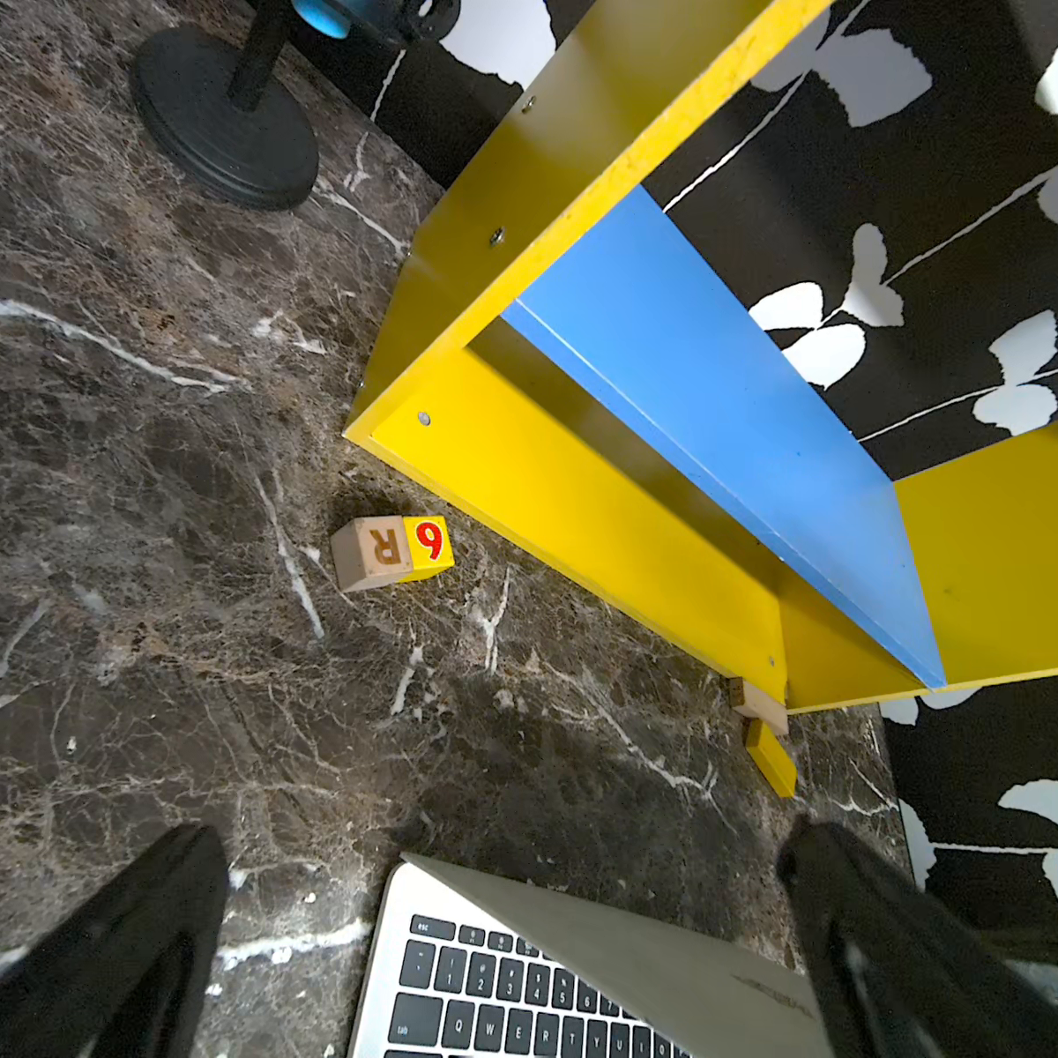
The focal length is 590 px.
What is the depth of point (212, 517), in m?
0.284
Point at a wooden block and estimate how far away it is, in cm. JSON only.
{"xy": [369, 545], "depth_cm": 30.2}
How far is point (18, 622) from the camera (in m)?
0.224
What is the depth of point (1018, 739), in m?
0.721
